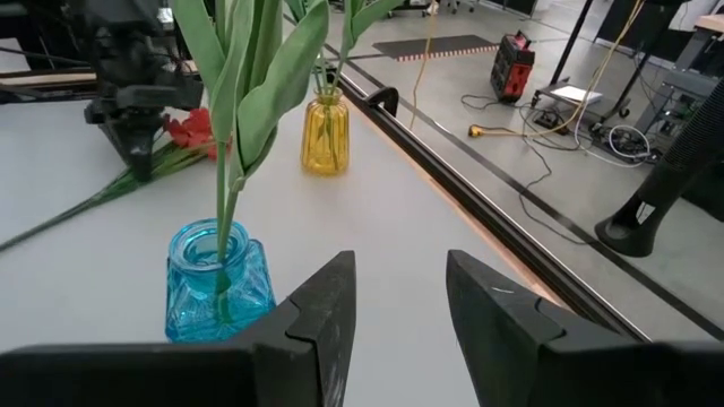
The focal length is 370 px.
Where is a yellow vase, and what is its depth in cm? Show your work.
Location: (325, 143)
Edge pixels: (325, 92), (325, 174)
Size in the image = 174 - 92 = 82 px
True size: about 10.8 cm
Depth = focal length * true size / size in the image = 370 * 10.8 / 82 = 48.7 cm
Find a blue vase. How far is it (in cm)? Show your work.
Location: (220, 295)
Edge pixels: (167, 280), (269, 280)
Size in the image = 269 - 167 = 102 px
True size: about 6.5 cm
Depth = focal length * true size / size in the image = 370 * 6.5 / 102 = 23.6 cm
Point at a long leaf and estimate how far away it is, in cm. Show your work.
Location: (195, 29)
Edge pixels: (187, 47), (215, 36)
Size in the image = sqrt((215 - 187)^2 + (47 - 36)^2) = 30 px
True size: about 1.5 cm
Depth = focal length * true size / size in the image = 370 * 1.5 / 30 = 18.5 cm
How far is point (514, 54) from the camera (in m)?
3.23
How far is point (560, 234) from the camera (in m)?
1.98
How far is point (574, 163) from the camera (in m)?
2.64
